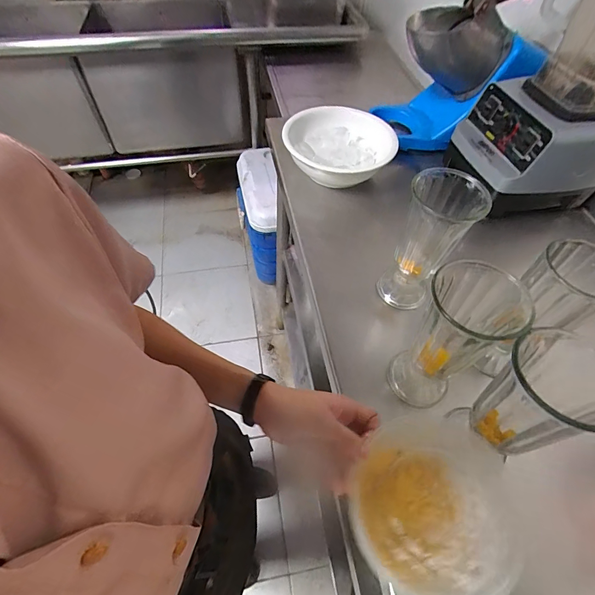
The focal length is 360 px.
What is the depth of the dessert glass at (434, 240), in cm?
47.1
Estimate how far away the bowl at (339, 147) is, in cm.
67.7
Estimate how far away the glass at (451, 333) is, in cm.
39.2
